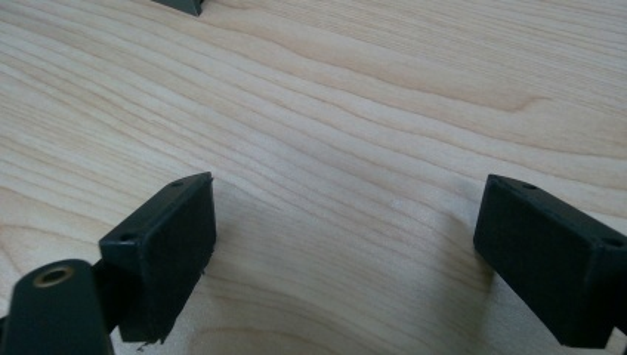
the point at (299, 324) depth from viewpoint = 91 millimetres
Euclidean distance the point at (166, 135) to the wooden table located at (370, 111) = 78 millimetres
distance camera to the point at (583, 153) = 115 millimetres
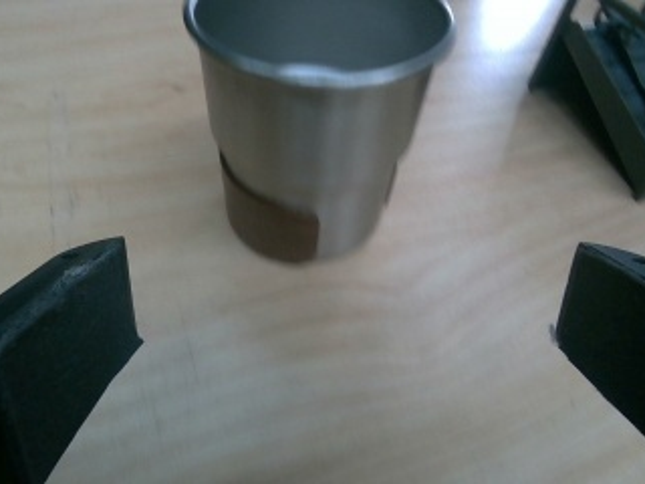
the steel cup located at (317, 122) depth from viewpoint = 119 millimetres
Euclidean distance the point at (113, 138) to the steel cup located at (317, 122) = 141 millimetres
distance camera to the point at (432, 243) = 189 millimetres
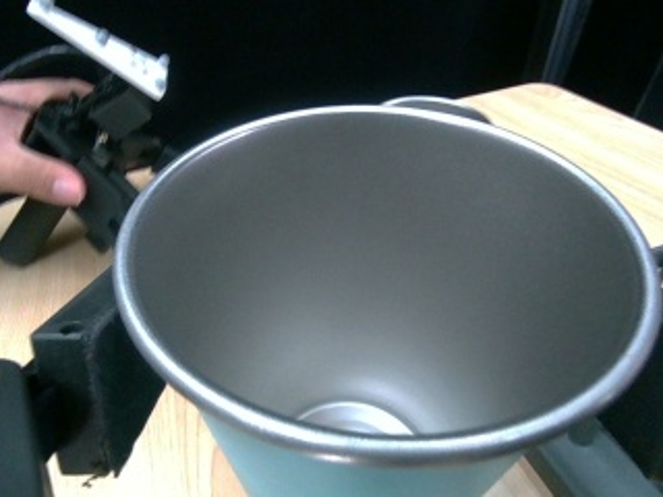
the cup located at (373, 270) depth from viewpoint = 128 millimetres
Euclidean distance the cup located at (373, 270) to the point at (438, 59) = 1239 millimetres
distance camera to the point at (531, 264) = 95 millimetres
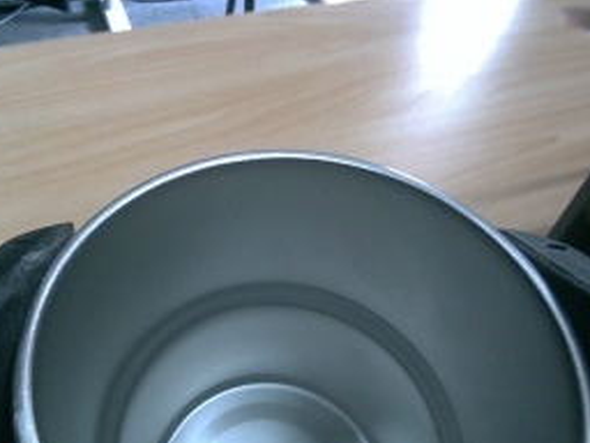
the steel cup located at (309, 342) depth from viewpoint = 105 millimetres
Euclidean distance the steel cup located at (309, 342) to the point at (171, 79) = 234 millimetres
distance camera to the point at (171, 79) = 297 millimetres
